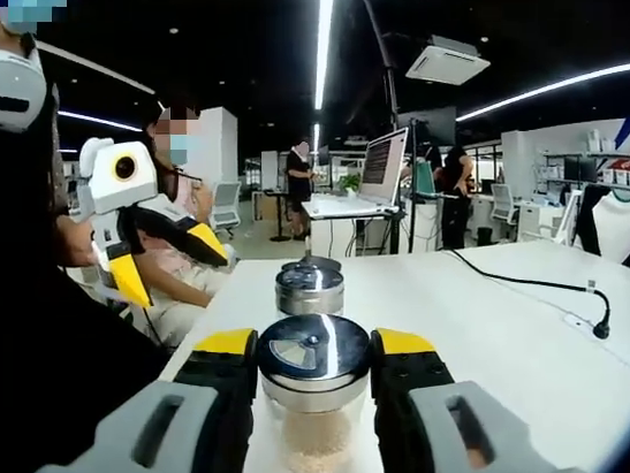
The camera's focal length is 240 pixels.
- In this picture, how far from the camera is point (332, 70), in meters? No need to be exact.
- 3.3 metres
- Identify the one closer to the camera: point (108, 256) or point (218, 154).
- point (108, 256)
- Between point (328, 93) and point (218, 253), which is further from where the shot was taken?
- point (328, 93)
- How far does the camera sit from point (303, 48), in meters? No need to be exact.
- 2.7 metres
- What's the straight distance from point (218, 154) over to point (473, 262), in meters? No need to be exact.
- 5.1 metres
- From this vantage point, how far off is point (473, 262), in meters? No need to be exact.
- 0.5 metres
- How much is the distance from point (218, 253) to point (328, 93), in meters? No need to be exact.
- 5.0 metres
